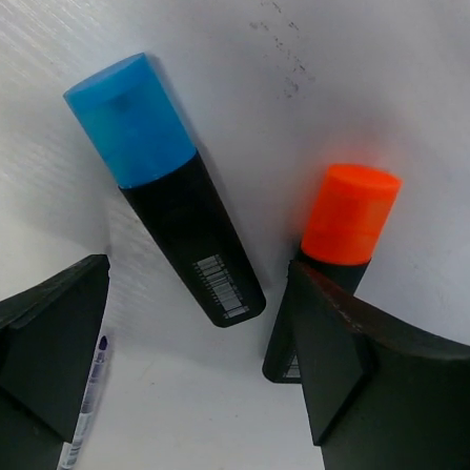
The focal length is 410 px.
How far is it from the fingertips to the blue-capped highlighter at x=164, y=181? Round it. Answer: 4 centimeters
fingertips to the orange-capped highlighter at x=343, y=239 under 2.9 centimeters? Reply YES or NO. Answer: NO
